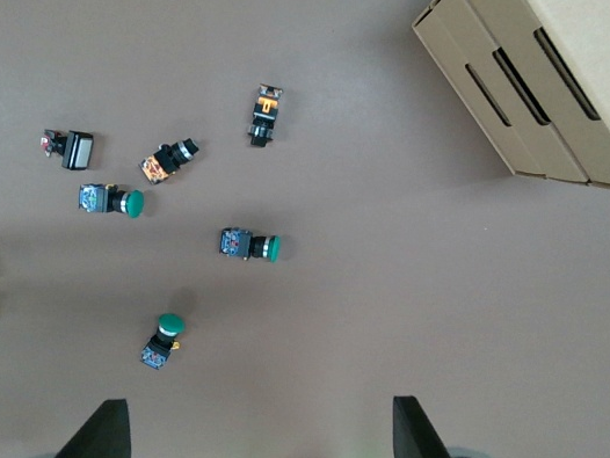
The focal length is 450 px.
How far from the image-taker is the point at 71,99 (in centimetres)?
59.6

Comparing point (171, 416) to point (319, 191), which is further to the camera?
point (171, 416)

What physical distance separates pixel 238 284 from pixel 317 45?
342 mm

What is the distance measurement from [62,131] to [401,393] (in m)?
0.620

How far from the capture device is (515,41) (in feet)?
1.305

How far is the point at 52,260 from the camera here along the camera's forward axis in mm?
639

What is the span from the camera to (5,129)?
60.3 centimetres

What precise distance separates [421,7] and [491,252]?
340 millimetres

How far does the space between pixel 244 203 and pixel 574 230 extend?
1.518 feet

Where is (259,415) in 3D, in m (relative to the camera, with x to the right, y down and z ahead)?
(-0.071, 0.291, 0.688)

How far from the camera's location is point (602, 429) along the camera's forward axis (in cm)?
69.2

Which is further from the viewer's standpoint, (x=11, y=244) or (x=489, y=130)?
(x=11, y=244)

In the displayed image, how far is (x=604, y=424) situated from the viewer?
691 mm

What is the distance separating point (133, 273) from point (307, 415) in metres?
0.342

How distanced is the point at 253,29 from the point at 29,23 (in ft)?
0.963

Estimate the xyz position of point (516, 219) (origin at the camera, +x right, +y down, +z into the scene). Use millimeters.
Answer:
(294, -13, 630)

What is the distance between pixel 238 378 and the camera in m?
0.676

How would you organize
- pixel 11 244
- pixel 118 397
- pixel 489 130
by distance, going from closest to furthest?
1. pixel 489 130
2. pixel 11 244
3. pixel 118 397

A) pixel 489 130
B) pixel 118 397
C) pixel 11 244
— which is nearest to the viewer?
pixel 489 130

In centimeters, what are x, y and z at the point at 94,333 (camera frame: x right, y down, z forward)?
(-31.8, 15.8, 66.1)

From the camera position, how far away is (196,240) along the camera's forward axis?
0.634 metres

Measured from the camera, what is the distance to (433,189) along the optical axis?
0.622 m
